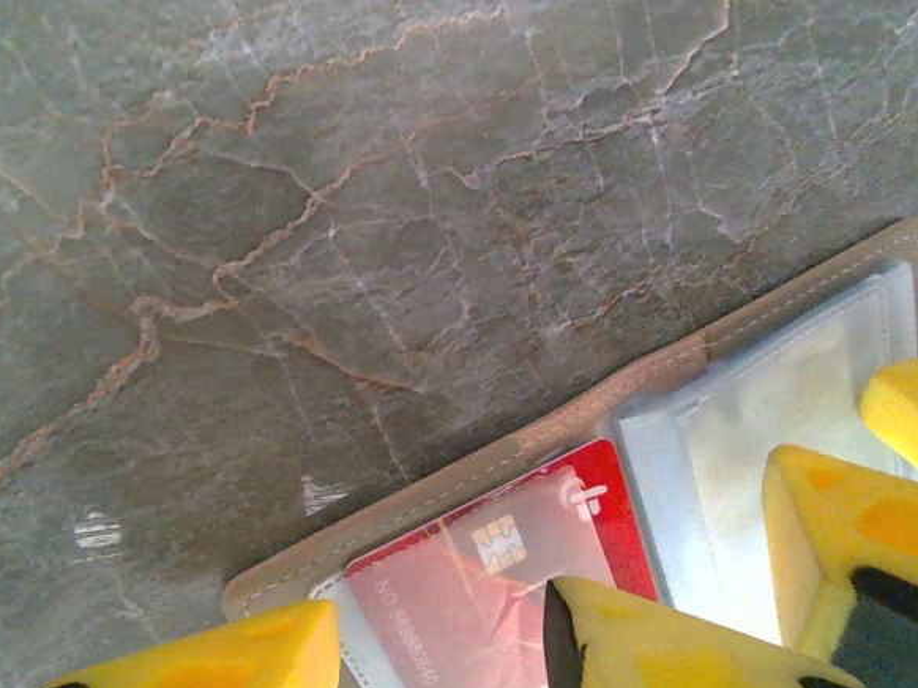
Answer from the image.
Query: Rotate this picture by 180°. Which side is the red credit card at [448, 595] on relative to the wallet at [690, 414], left or right?
Result: right
Query: To extend this photo's scene beyond the gripper, continuing away from the wallet at [690, 414], should I add canvas on the right or left edge?
Result: left
